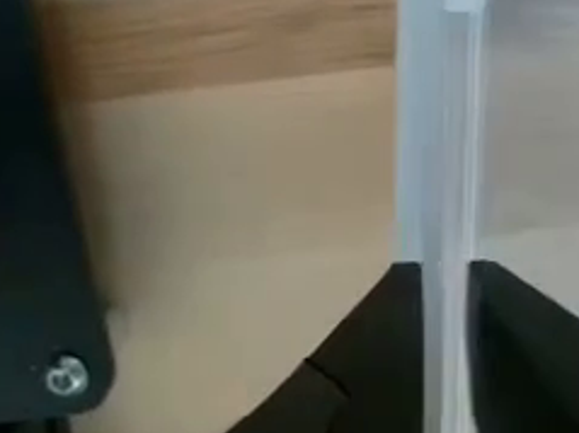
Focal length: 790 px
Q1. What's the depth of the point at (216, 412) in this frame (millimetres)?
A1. 223 mm

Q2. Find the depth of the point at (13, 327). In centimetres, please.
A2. 19.6 cm

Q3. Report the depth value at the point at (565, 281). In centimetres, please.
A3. 19.6 cm

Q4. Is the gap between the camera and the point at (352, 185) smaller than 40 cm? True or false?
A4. true

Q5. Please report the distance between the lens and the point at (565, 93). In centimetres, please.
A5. 18.1 cm

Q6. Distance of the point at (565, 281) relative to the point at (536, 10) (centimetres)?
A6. 6.9 cm

